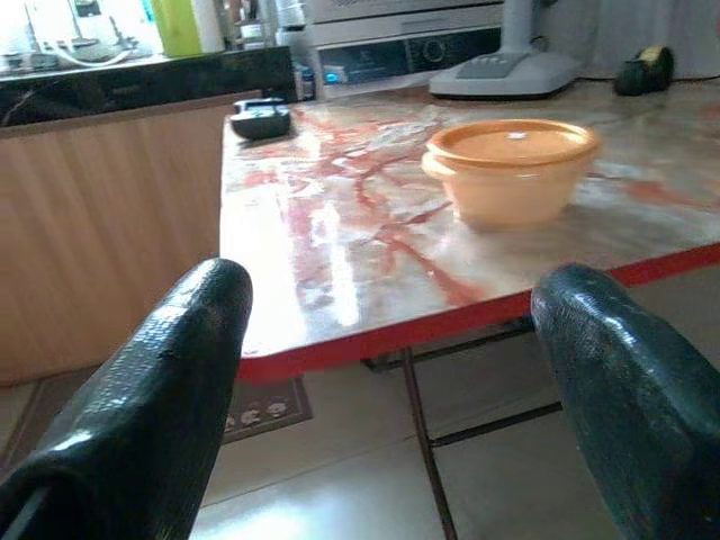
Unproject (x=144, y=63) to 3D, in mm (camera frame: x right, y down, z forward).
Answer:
(-538, -505, 1116)

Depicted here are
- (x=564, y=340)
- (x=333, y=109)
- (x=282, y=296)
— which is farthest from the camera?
(x=333, y=109)

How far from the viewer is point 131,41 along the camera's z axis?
58.09 inches

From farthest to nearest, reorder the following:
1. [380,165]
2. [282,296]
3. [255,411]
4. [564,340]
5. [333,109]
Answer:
[255,411] → [333,109] → [380,165] → [282,296] → [564,340]

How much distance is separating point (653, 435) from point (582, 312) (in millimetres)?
27

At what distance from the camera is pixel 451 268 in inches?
12.38

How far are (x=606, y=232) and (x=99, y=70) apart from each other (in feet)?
3.901

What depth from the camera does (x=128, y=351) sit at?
6.8 centimetres

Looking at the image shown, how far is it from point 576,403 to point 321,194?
407 millimetres

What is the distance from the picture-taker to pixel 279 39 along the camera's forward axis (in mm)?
1233

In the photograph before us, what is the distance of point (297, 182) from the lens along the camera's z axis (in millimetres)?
512

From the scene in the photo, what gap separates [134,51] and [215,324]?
1683 mm

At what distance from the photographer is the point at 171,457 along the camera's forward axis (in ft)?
0.205

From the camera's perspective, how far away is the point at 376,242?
360 mm

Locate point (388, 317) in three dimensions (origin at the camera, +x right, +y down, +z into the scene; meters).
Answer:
(0.014, 0.028, 0.271)

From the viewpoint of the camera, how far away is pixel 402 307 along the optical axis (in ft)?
0.916

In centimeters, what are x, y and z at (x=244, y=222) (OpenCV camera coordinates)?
(-11.1, -4.4, 42.5)

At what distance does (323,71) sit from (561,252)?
0.984 metres

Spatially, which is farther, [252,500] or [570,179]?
[252,500]

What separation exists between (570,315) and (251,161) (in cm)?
58.3

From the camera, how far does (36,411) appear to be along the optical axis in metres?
1.284

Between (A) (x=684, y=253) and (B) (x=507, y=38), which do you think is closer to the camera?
(A) (x=684, y=253)
